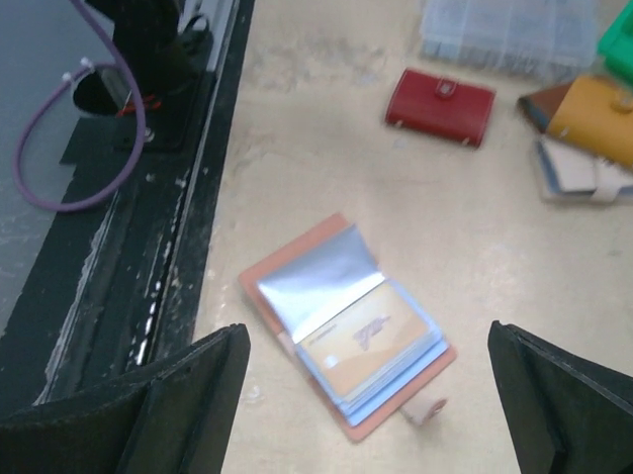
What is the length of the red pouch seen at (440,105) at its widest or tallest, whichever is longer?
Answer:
0.104 m
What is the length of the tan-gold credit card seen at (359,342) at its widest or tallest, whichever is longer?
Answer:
0.086 m
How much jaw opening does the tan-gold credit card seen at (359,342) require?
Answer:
0.054 m
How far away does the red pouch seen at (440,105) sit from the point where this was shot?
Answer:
0.465 m
